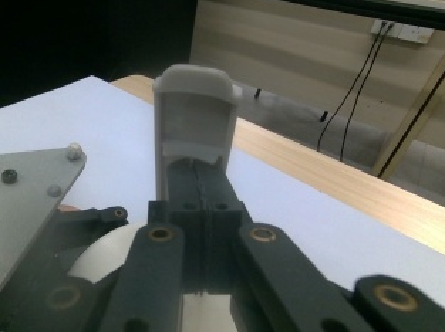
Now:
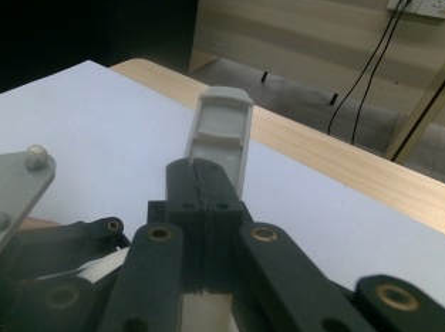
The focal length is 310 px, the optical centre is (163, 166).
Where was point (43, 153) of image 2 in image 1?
[79, 149]
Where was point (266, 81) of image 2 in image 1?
[259, 98]
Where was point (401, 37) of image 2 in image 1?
[384, 59]
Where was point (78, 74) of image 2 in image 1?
[82, 88]
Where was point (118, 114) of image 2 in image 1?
[119, 125]
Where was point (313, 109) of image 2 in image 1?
[304, 125]
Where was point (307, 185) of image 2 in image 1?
[287, 191]
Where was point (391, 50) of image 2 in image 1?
[376, 71]
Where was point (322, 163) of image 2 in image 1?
[302, 173]
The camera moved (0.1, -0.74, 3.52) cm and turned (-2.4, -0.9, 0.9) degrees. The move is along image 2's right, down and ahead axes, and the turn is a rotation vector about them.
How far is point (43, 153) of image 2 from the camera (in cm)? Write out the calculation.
Same point in image 1: (79, 149)
Lens distortion: small
Without the rotation = (79, 149) rotated by (2.4, 0.9, -0.9) degrees = (84, 137)
Disparity in x = 84 - 43 = 41 px
Pixels from centre = 84 - 163 = -79 px
Depth = (focal length * move right - pixels from centre * move ahead) / disparity = (310 * 0.1 - (-79) * 3.52) / 41 = (31 - (-278.08)) / 41 = 309.08 / 41 = 7.5 cm
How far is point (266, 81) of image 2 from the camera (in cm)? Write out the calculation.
Same point in image 1: (259, 98)
Lens distortion: small
Without the rotation = (259, 98) rotated by (2.4, 0.9, -0.9) degrees = (264, 82)
Disparity in x = 264 - 266 = -2 px, too small to triangulate
Depth: about 188.5 cm
